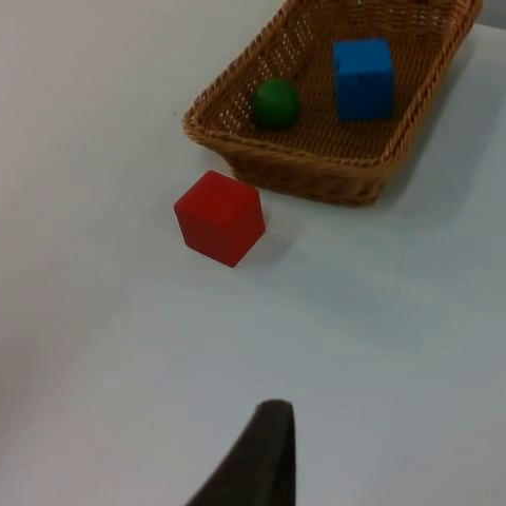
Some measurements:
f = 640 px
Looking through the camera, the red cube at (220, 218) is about 48.0 centimeters away.
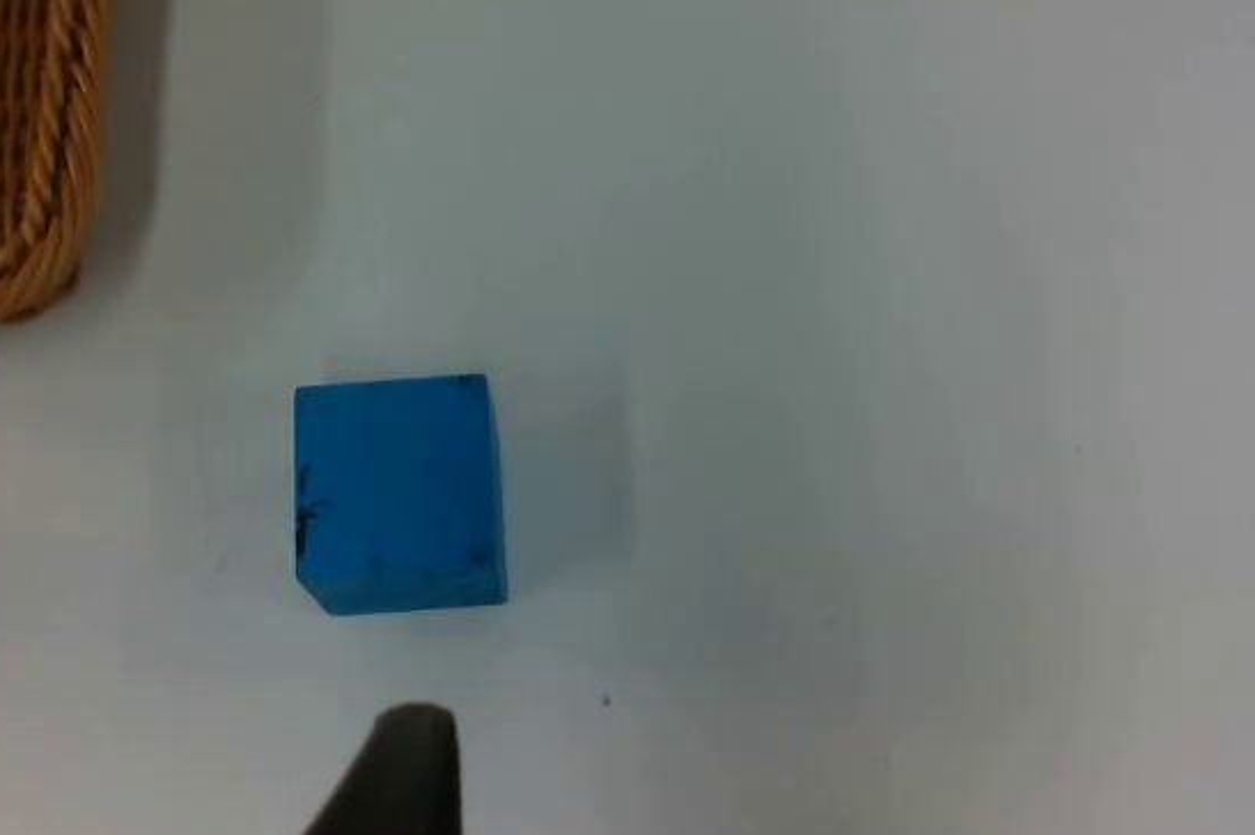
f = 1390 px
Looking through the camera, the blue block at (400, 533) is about 33.9 centimeters away.
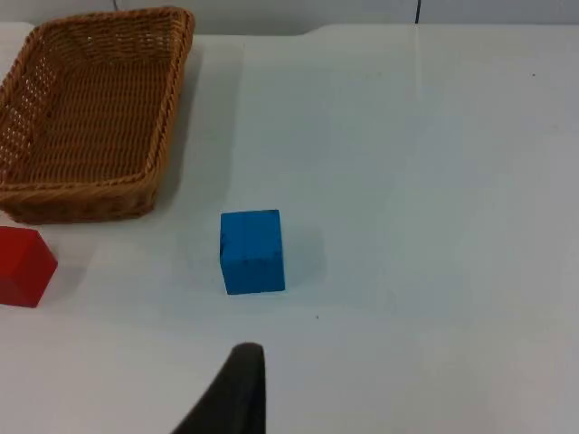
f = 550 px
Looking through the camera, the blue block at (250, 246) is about 43.4 centimeters away.
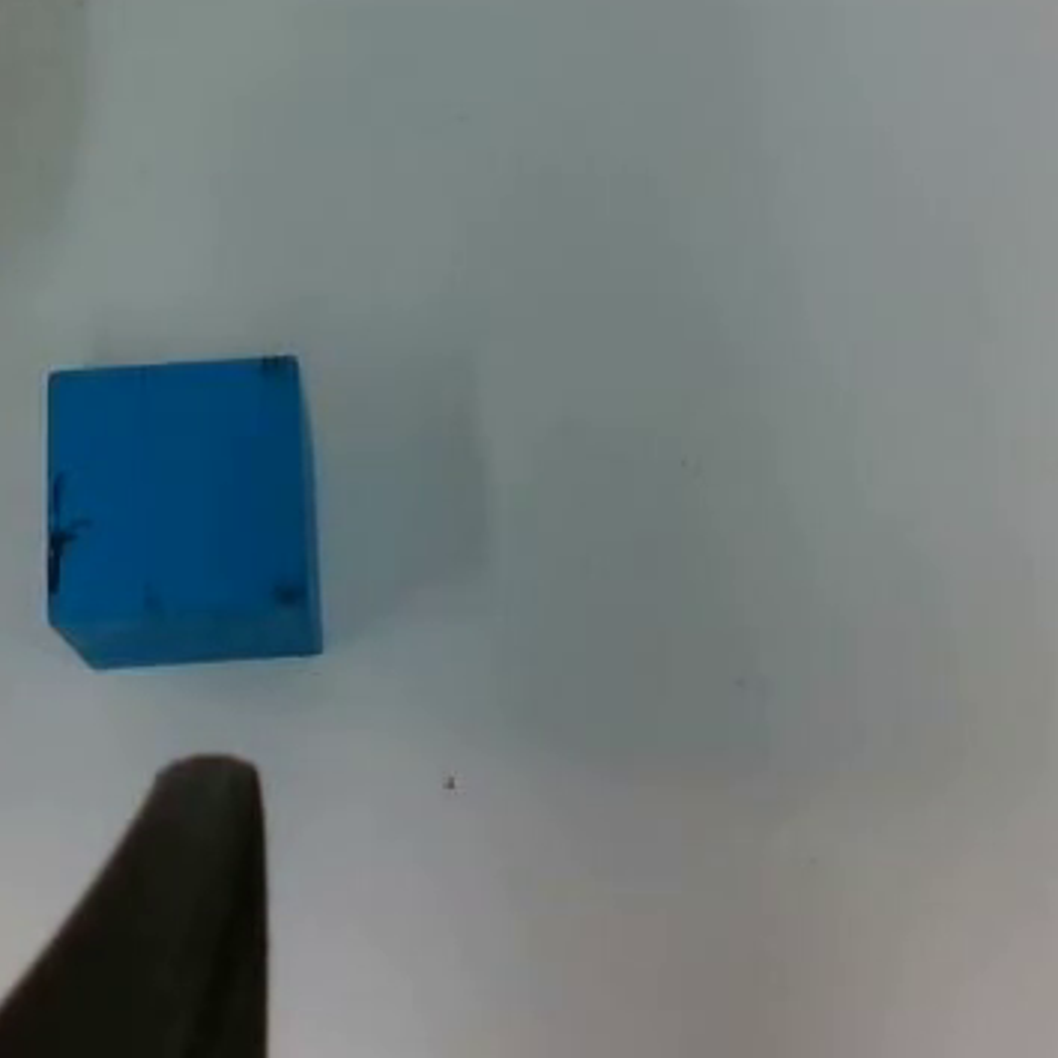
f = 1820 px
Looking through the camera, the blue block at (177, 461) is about 34.6 centimeters away.
